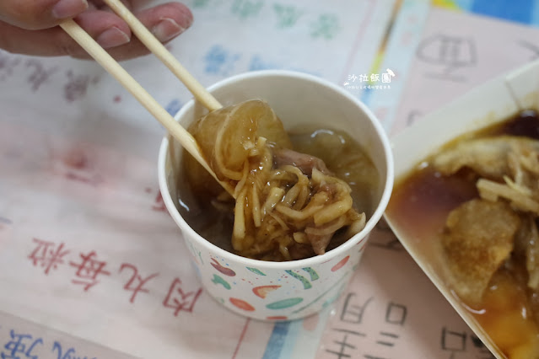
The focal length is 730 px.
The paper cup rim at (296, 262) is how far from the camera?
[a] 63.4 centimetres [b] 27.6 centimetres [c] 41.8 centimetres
[b] 27.6 centimetres
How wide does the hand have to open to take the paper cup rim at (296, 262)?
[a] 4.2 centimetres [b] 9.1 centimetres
[b] 9.1 centimetres
